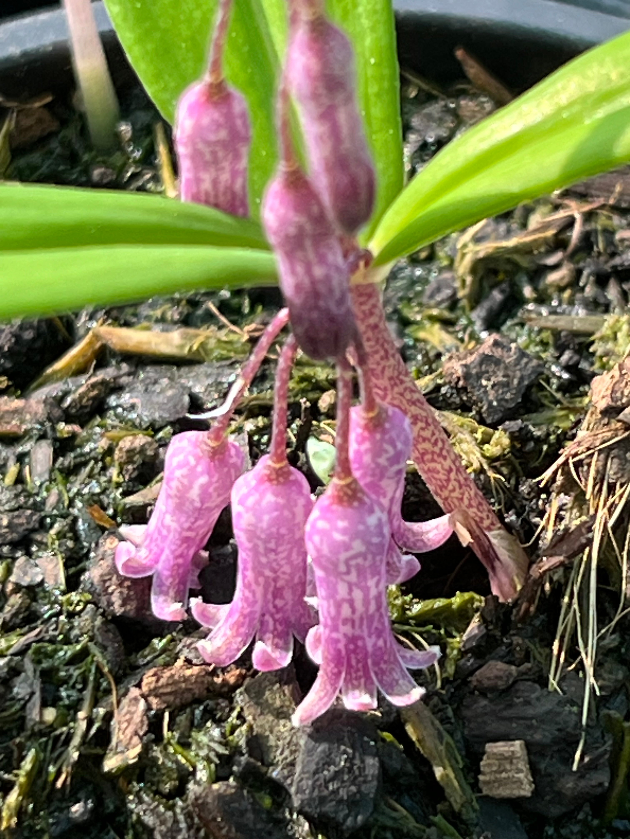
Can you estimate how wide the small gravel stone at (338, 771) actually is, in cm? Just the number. 1.0
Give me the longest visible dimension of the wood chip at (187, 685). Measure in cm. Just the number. 1.3
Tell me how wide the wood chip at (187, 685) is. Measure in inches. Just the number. 0.2
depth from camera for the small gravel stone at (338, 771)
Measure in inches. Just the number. 7.2
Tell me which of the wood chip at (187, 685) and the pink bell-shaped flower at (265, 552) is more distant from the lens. wood chip
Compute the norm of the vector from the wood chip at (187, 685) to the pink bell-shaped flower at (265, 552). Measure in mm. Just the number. 36
